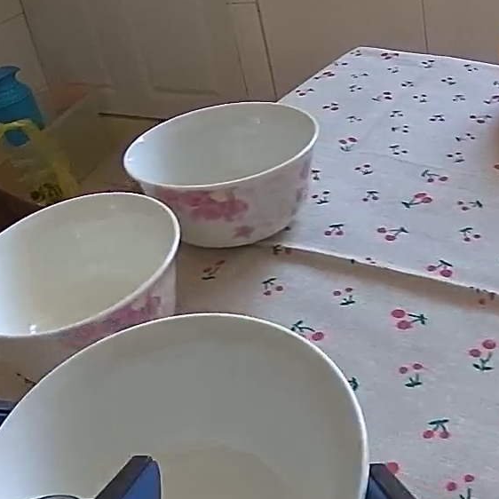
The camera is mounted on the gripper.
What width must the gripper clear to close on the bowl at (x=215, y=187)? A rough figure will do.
It measures about 9 cm.
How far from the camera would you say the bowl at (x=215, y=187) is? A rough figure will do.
The depth is 32 cm.
